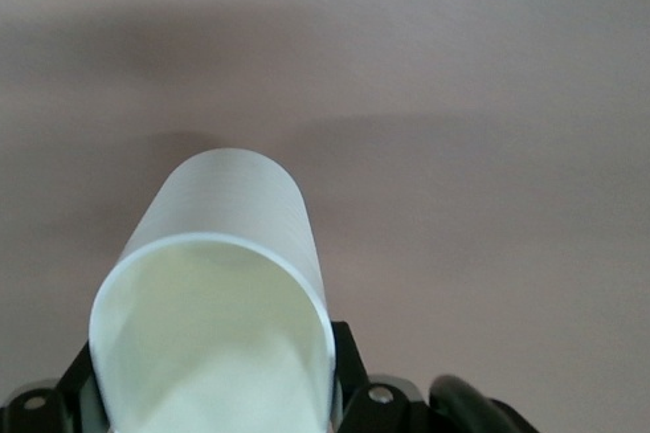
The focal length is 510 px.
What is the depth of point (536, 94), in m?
0.226
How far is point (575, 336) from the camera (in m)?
0.263
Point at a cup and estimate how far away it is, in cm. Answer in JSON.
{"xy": [213, 343], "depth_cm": 16.8}
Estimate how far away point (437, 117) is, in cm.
23.1
